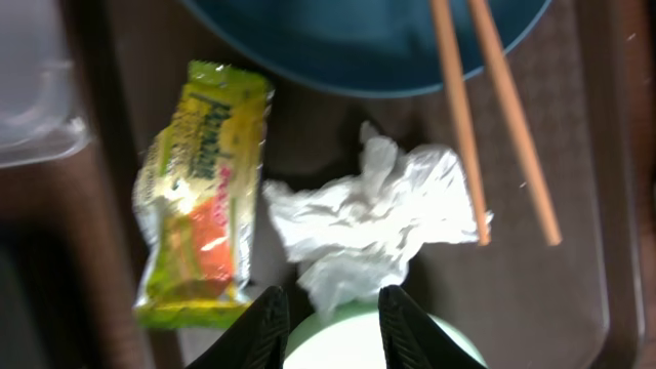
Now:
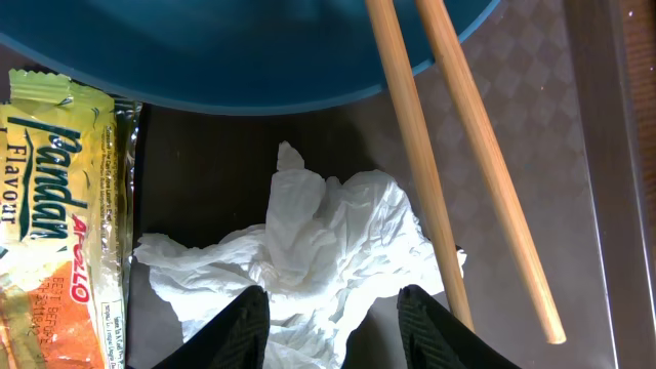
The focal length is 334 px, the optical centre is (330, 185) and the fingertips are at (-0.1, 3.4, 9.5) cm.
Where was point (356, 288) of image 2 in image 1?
[414, 228]
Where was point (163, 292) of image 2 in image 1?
[278, 222]
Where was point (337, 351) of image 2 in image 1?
[401, 268]
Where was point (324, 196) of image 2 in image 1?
[399, 158]
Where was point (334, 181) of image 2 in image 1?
[402, 151]
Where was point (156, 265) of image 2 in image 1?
[274, 203]
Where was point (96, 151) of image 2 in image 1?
[247, 119]
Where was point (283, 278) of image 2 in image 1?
[369, 212]
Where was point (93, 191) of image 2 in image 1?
[241, 146]
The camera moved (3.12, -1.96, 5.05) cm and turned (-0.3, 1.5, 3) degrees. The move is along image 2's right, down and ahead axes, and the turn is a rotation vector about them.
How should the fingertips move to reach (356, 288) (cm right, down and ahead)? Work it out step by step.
Same point in image 1: (414, 228)
Lens distortion: small
With the camera's turn undone = (414, 228) rotated by (0.3, -1.5, -3) degrees = (407, 222)
Parallax in y = 222 - 288 = -66 px
Pixels from centre = 222 - 185 = 37 px
Depth = (focal length * move down - pixels from centre * move ahead) / parallax = (334 * (-1.96) - 37 * 5.05) / (-66) = (-654.64 - 186.85) / (-66) = -841.49 / (-66) = 12.7 cm
Right of the camera = (x - centre x) * depth / focal length = (356 - 330) * 12.7 / 334 = 1.0 cm
Down from the camera = (y - centre y) * depth / focal length = (288 - 185) * 12.7 / 334 = 3.9 cm
Offset = (right, down, depth) - fingertips = (1.0, 3.9, 12.7) - (-0.1, 3.4, 9.5) = (1.1, 0.5, 3.2) cm
Between the fingers? no
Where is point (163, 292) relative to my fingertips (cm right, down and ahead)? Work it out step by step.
Same point in image 1: (278, 222)
Lens distortion: small
With the camera's turn undone = (278, 222) rotated by (0.3, -1.5, -3) degrees = (271, 223)
Parallax in x = 271 - 163 = 108 px
Pixels from centre = 271 - 330 = -59 px
Depth = (focal length * move right - pixels from centre * move ahead) / parallax = (334 * 3.12 - (-59) * 5.05) / 108 = (1042.08 - (-297.95)) / 108 = 1340.03 / 108 = 12.4 cm
Right of the camera = (x - centre x) * depth / focal length = (163 - 330) * 12.4 / 334 = -6.2 cm
Down from the camera = (y - centre y) * depth / focal length = (292 - 185) * 12.4 / 334 = 4.0 cm
Offset = (right, down, depth) - fingertips = (-6.2, 4.0, 12.4) - (-0.1, 3.4, 9.5) = (-6.1, 0.6, 2.9) cm
Between the fingers? no
